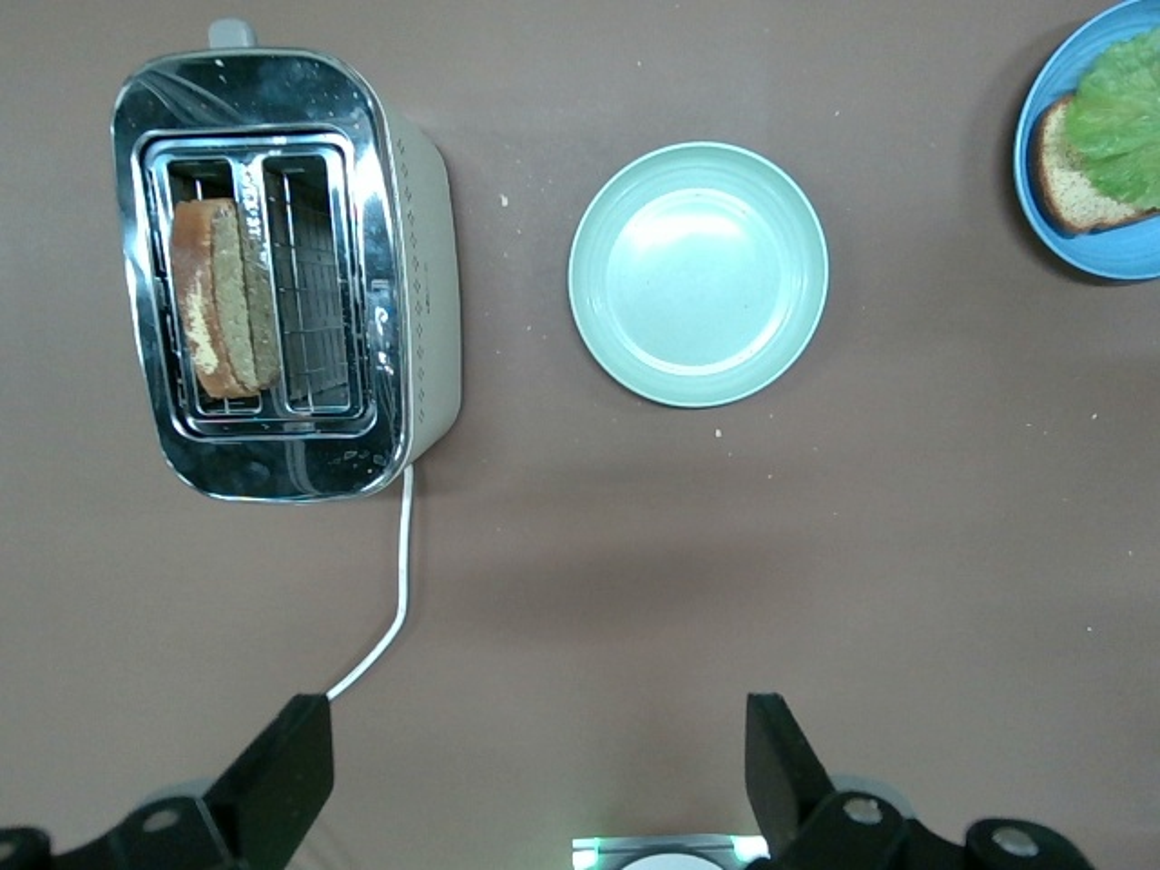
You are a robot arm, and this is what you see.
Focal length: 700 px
If we cropped this photo down to only its right half, would the toaster still be in it?
=> No.
Does dragging the toaster leftward take it away from the middle of the image?
=> Yes.
